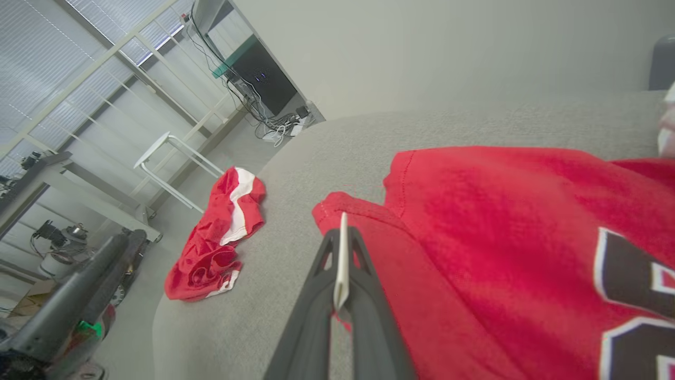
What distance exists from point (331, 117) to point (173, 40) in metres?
2.135

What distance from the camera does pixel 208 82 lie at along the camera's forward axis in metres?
2.455

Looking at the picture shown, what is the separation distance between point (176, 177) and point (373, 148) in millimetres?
2606

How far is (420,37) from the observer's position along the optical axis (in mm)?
557

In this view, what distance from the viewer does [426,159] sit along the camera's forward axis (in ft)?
0.694

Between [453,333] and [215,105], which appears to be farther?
[215,105]

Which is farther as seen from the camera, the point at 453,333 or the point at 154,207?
the point at 154,207

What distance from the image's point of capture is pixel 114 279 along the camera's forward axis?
0.548 feet

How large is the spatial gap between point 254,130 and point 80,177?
1.477 m

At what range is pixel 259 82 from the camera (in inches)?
68.74

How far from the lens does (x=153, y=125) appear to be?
92.26 inches

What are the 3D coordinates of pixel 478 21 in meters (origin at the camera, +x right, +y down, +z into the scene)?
(0.256, -0.347, 0.464)

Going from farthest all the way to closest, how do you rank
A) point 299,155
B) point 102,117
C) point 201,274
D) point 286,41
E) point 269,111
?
point 102,117
point 269,111
point 286,41
point 299,155
point 201,274

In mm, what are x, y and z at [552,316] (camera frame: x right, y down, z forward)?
(100, 49, 118)

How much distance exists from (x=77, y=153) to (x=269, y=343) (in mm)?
2912

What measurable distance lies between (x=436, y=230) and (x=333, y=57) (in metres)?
0.754

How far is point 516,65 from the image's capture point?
482 mm

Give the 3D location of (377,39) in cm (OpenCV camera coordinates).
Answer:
(9.5, -41.9, 62.7)

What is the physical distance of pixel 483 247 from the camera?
156 mm

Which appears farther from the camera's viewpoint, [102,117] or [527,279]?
[102,117]

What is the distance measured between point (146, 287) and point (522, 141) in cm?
194.8

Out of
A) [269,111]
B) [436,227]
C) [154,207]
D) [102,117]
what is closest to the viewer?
[436,227]

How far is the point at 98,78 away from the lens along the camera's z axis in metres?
2.036
